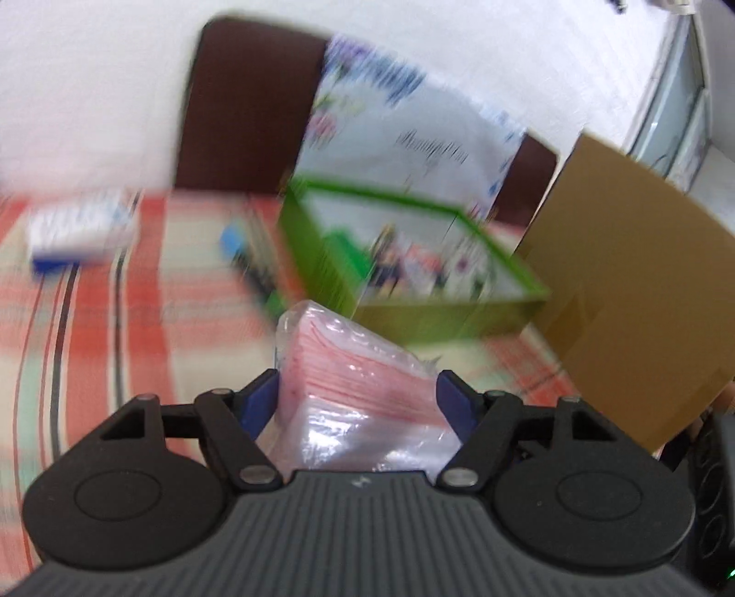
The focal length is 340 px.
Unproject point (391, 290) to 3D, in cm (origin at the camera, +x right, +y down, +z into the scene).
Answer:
(3.3, -0.5, 33.8)

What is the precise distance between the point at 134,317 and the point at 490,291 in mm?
361

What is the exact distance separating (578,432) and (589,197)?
0.403 meters

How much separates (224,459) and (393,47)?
541mm

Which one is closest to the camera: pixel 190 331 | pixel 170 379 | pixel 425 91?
pixel 170 379

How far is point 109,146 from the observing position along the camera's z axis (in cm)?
32.1

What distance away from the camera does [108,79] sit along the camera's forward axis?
26.5cm

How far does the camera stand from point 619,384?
0.973 feet

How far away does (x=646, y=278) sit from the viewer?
0.278 metres

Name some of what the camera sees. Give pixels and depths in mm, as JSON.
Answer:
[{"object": "brown board", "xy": [634, 294], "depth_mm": 292}, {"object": "plaid table", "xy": [92, 312], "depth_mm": 212}, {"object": "green box", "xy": [317, 248], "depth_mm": 298}]

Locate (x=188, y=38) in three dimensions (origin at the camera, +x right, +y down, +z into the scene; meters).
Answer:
(-0.204, -0.309, 0.285)

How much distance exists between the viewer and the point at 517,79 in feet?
1.774

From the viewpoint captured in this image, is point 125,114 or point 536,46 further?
point 536,46

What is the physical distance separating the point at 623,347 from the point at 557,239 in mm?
175

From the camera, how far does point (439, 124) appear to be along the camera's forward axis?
0.515m

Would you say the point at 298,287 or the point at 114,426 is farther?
the point at 298,287

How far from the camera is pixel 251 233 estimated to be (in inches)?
14.92

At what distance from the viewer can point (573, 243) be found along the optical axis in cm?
38.0
